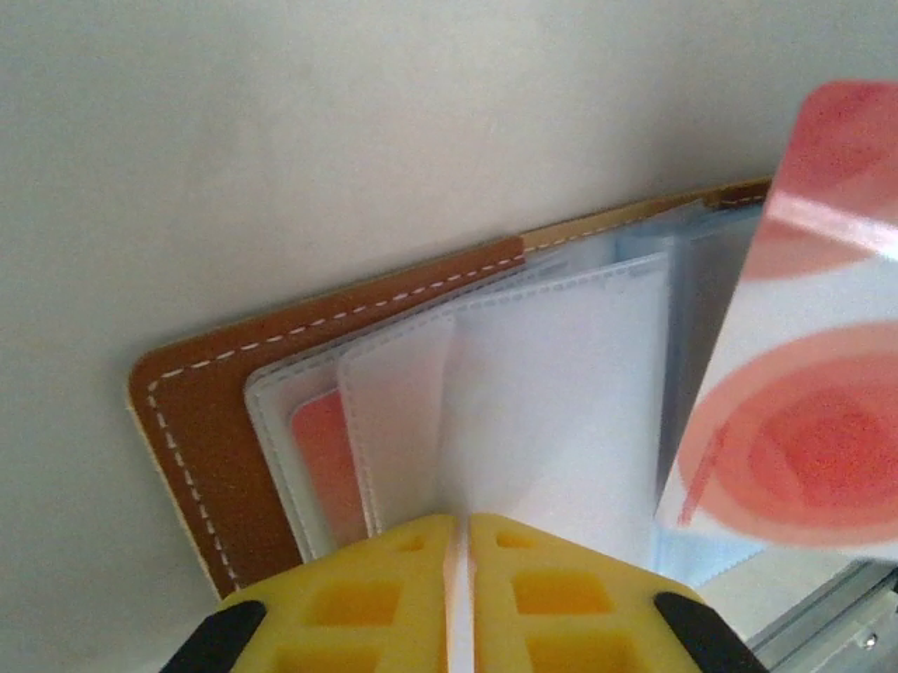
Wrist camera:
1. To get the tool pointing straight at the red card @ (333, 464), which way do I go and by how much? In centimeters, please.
Roughly 1.8 centimetres to the left and 2.1 centimetres up.
